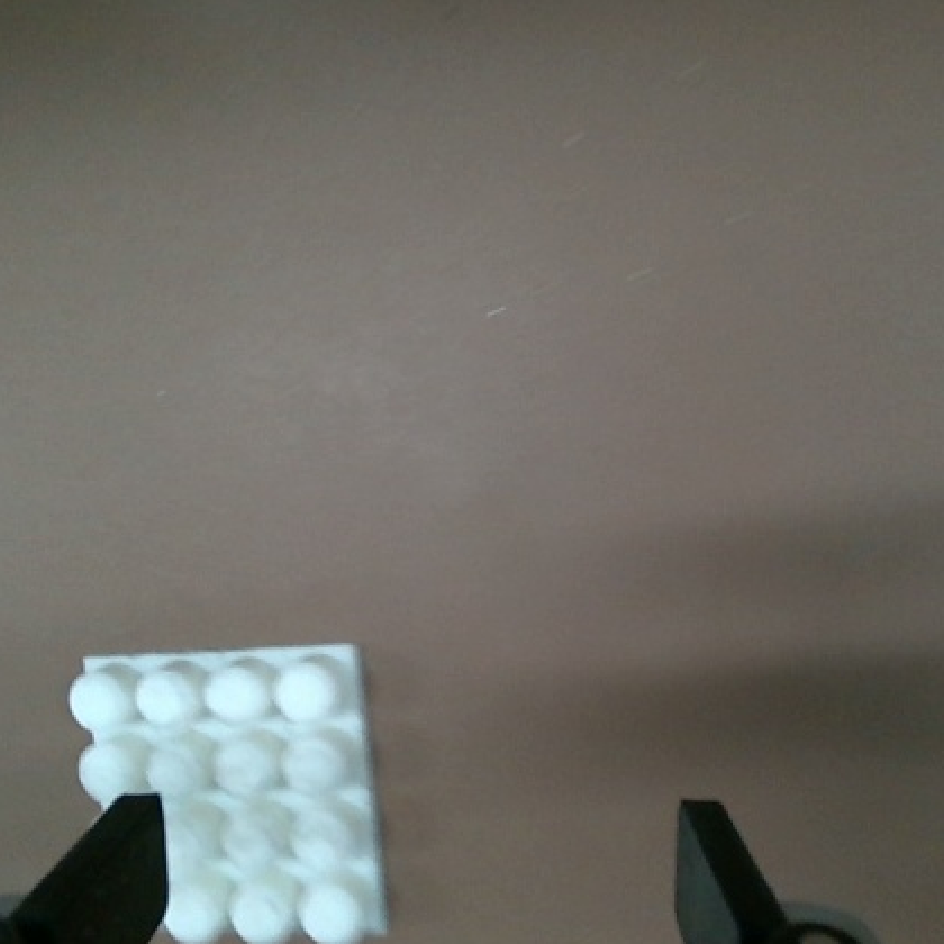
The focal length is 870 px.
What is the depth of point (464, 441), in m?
0.353
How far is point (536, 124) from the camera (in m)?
0.339
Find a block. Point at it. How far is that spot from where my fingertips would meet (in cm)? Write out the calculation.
Where the fingertips would meet: pixel (429, 819), depth ≈ 16.4 cm
Block: pixel (248, 740), depth ≈ 36.4 cm
Forward = object depth − fingertip depth = 36.4 − 16.4 = 20.0 cm
Right of the fingertips ≈ -8.9 cm
Down from the fingertips ≈ 4.0 cm
Distance = √(forward² + right² + down²) = √(20.0² + (-8.9)² + 4.0²) = 22.3 cm
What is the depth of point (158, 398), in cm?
37.5
